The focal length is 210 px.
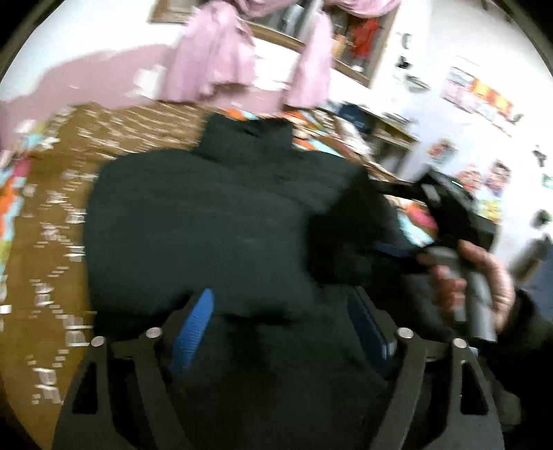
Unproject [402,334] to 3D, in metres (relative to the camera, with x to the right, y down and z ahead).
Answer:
(0.051, 0.041, 0.068)

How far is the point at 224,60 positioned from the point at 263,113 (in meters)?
0.474

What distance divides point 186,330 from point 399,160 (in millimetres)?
2742

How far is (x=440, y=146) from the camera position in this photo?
170.5cm

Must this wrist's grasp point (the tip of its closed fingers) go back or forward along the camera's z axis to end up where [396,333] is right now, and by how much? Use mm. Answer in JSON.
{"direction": "back", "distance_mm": 60}

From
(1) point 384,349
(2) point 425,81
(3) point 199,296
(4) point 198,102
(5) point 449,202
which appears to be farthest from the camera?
(2) point 425,81

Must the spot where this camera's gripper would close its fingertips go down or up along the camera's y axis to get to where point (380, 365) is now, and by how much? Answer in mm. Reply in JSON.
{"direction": "down", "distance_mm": 18}

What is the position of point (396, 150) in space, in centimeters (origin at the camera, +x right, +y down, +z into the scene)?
(144.5, -101.0, 214.8)

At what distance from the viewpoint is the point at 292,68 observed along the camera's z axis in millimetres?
1028

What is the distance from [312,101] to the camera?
119.6 centimetres

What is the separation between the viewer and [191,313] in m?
0.089

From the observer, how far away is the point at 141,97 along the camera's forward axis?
70.2 cm

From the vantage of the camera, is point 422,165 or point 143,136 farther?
point 422,165

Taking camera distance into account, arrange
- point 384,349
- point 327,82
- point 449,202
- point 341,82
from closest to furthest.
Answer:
point 384,349
point 449,202
point 327,82
point 341,82

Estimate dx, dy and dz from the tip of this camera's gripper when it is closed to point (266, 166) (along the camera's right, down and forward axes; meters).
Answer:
(-0.022, -0.176, 0.307)

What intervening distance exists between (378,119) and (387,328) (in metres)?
1.626

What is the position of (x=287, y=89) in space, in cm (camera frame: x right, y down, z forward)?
(6.0, -91.5, 112.6)

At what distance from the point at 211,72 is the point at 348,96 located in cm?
118.3

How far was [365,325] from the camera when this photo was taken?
0.085 meters

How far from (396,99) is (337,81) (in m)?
1.083

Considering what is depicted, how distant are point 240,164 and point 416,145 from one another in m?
2.459

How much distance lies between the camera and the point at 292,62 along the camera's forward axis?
39.09 inches

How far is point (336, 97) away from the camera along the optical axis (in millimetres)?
1365

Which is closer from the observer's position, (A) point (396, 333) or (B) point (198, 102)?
(A) point (396, 333)

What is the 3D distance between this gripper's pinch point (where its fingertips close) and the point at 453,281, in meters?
0.184

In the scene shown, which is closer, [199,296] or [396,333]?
[396,333]

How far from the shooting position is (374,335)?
0.075 metres
